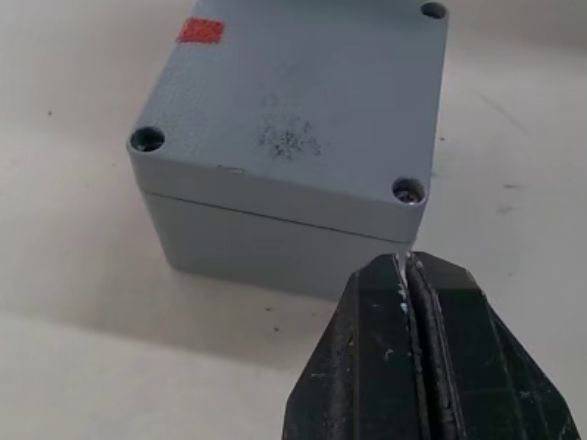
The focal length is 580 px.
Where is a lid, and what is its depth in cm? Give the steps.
Position in the image: (296, 94)
Opposite edges: (163, 73), (435, 125)
Size in the image = √((435 - 163)² + (125 - 73)²) = 277 px
True size ≈ 7.0 cm
Depth = focal length × true size / size in the image = 580 × 7.0 / 277 = 14.7 cm
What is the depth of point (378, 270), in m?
0.084
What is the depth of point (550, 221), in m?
0.203
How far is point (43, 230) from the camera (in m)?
0.179
